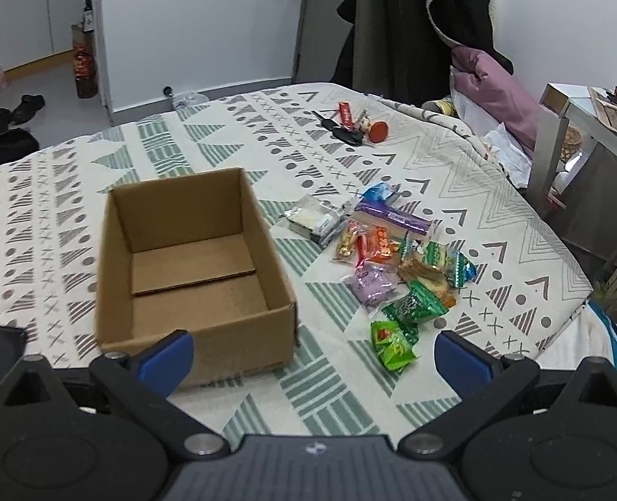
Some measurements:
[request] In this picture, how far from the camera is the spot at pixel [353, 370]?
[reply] Roughly 362mm.
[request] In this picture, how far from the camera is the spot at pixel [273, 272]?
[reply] Roughly 332mm.
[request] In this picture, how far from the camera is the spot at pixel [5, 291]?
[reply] Roughly 362mm.
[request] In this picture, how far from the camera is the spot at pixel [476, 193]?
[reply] Roughly 579mm.
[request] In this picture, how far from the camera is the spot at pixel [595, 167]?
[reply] Roughly 764mm.
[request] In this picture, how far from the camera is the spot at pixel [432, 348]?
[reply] Roughly 387mm.
